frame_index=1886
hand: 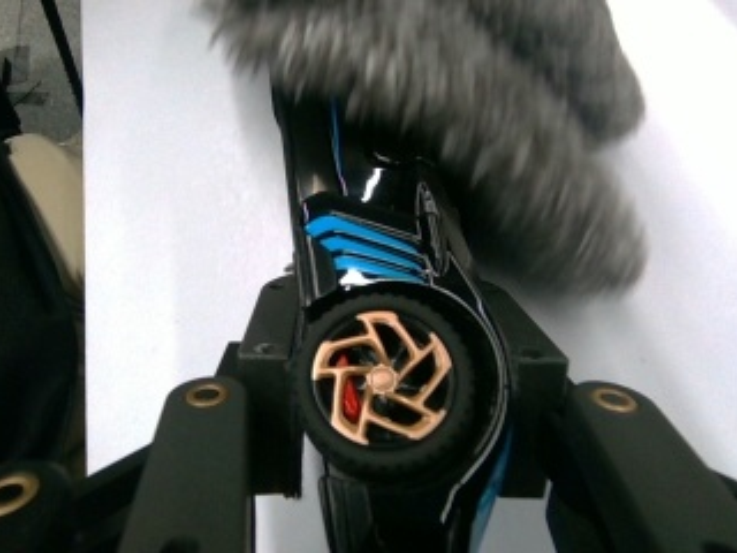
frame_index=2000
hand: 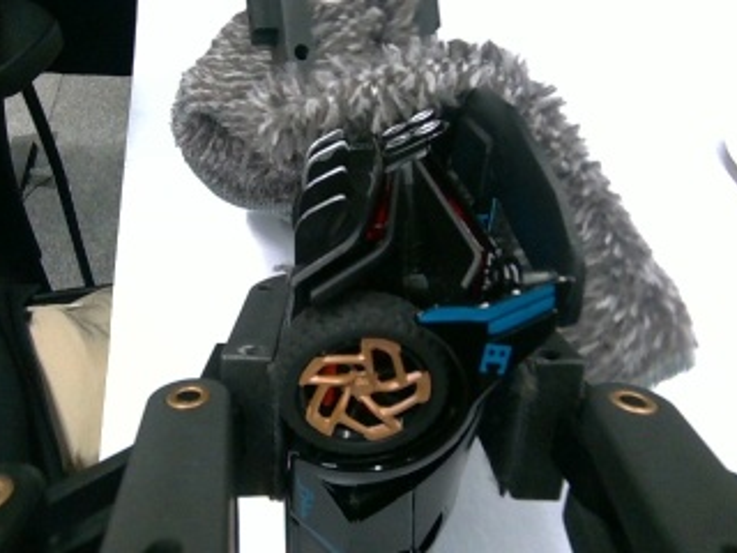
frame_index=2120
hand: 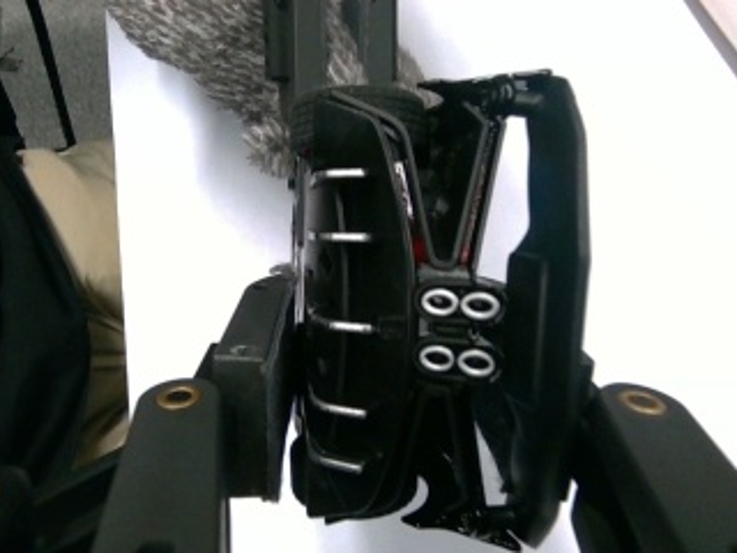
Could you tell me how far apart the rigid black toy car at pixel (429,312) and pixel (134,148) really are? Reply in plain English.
My estimate is 20.8 cm.

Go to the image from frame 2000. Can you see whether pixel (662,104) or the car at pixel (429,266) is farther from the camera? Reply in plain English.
Pixel (662,104) is the farther one.

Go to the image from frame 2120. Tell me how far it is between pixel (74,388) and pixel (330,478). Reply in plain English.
About 24.3 cm apart.

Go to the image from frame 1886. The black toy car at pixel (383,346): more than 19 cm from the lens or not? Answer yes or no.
No.

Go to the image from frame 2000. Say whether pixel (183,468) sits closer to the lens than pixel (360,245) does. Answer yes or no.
Yes.

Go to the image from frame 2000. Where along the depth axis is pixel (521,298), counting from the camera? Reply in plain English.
The depth is 7.3 cm.

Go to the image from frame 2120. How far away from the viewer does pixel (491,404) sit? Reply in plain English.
Roughly 7.6 cm from the viewpoint.

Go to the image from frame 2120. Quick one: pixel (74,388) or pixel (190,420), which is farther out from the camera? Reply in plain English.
Pixel (74,388) is the more distant one.

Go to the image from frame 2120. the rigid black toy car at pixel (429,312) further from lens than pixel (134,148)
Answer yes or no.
No.

